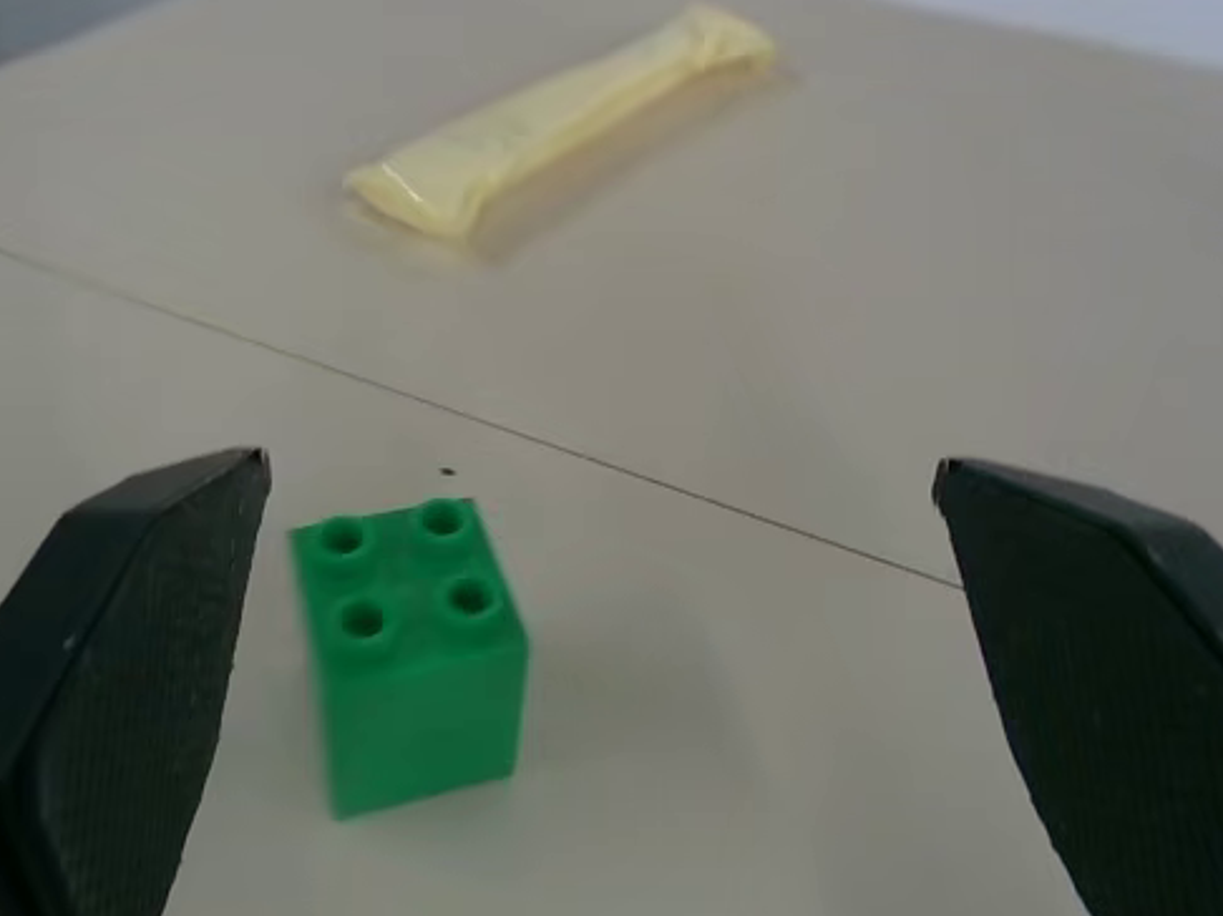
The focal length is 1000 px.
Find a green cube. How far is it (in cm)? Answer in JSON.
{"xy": [418, 637], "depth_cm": 14.4}
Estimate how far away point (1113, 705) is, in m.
0.07
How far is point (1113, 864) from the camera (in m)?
0.07
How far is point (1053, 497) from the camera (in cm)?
8.1
